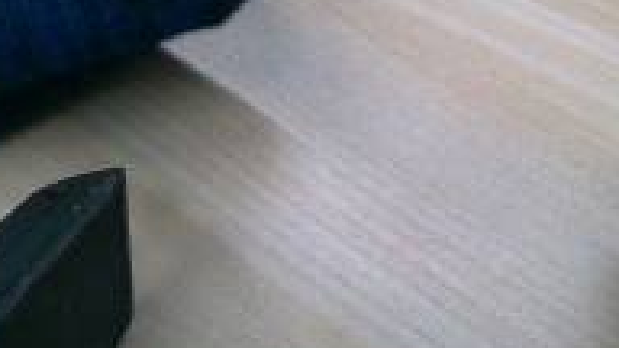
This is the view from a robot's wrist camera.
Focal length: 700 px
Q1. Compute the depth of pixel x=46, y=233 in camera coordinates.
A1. 67 mm

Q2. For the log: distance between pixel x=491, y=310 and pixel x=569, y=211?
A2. 22 mm

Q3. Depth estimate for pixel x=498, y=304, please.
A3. 105 mm

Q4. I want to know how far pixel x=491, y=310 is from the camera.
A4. 105 mm

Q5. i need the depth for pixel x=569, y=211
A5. 112 mm

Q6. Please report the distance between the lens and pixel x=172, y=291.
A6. 108 mm

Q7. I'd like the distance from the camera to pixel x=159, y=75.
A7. 126 mm

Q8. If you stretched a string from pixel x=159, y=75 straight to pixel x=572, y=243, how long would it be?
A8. 76 mm

